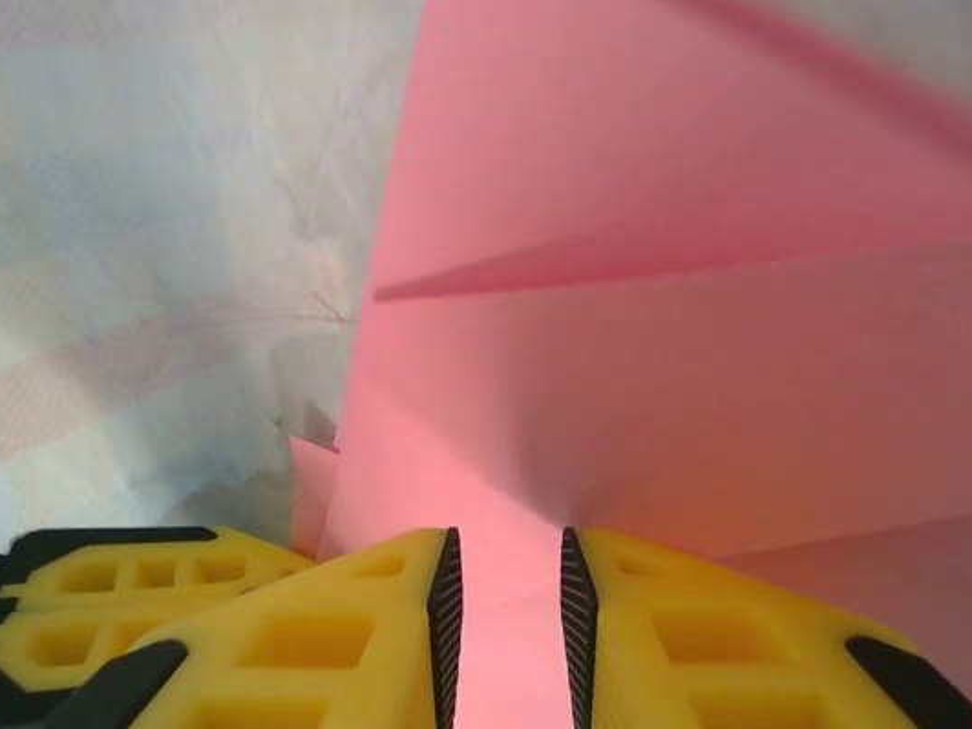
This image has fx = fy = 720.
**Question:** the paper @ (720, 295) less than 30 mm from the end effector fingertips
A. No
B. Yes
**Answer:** A

